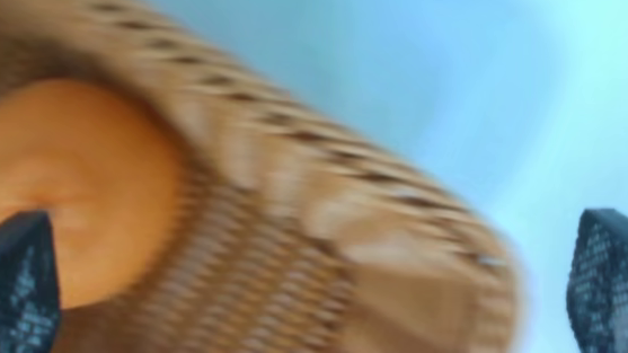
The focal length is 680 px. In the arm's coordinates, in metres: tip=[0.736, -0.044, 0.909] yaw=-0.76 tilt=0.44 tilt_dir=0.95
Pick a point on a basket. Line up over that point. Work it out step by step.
Basket: at (318, 245)
Going straight down, the gripper lands at: (321, 189)
Offset right in the picture ~ -0.002 m
Offset up in the picture ~ -0.030 m
Picture right, in the arm's axes = (cos(yaw), sin(yaw)) = (cos(-0.76), sin(-0.76)) = (0.725, -0.689)
Picture up, in the arm's axes = (-sin(yaw), cos(yaw)) = (0.689, 0.725)
Move = offset right * picture right + offset up * picture up = -0.002 * (0.725, -0.689) + (-0.030) * (0.689, 0.725) = (-0.022, -0.020) m
Target = tip + move = (0.736, -0.044) + (-0.022, -0.020) = (0.714, -0.064) m
Distance to move = sqrt((-0.022)**2 + (-0.020)**2) = 0.030 m
Lined up already (within 0.02 m)? 0.030 >= 0.02, so no
